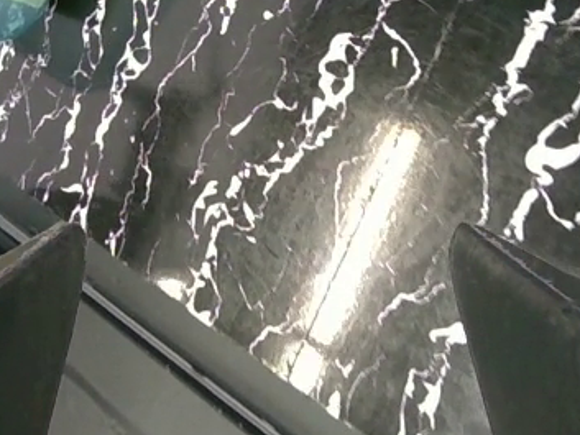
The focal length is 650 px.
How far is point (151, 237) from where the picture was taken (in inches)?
17.46

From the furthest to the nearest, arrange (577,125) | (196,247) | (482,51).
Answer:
(196,247) > (482,51) > (577,125)

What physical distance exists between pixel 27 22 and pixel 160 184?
180mm

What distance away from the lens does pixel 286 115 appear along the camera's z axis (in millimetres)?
392

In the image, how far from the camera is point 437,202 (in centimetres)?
34.9

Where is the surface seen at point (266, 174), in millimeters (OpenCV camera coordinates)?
(-14, -27, 399)

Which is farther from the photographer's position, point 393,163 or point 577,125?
point 393,163

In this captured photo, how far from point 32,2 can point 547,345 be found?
1.554ft

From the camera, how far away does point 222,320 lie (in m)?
0.416

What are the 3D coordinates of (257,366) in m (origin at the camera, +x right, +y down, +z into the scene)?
(-0.020, 0.091, 0.405)

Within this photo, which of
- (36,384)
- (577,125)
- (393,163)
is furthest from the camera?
(393,163)

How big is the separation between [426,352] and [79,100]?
12.12 inches

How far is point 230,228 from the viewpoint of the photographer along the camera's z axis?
0.412 metres

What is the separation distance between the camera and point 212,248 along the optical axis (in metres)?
0.420

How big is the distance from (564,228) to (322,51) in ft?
0.547

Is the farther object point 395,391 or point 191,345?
point 191,345

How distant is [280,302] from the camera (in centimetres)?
39.6

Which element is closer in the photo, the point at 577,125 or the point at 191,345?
the point at 577,125

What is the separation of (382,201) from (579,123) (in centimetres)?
10.9

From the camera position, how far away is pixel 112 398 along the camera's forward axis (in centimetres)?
45.7

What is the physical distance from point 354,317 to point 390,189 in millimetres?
76

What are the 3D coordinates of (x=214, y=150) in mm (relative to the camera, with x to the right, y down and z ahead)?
(-50, -44, 419)

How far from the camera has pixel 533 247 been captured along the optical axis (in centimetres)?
32.6
